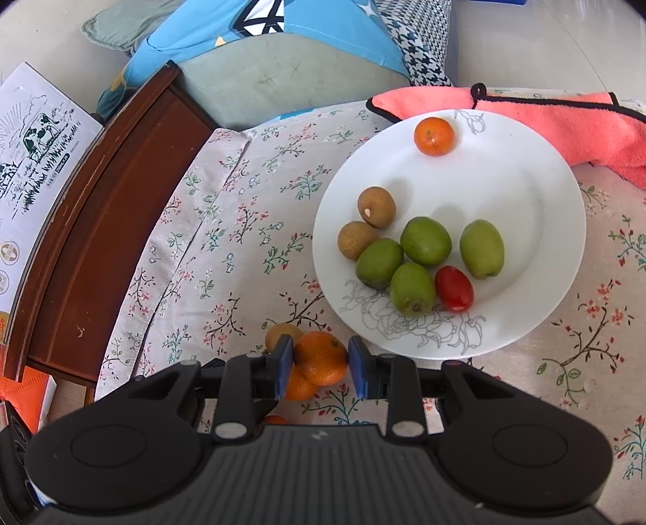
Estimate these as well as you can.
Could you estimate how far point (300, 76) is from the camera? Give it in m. about 0.328 m
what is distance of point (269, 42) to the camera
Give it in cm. about 28.2 cm
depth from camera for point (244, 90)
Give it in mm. about 370 mm
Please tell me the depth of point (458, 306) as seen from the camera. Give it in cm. about 15.5 cm
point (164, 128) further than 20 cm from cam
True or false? true
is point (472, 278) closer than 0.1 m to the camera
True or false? false
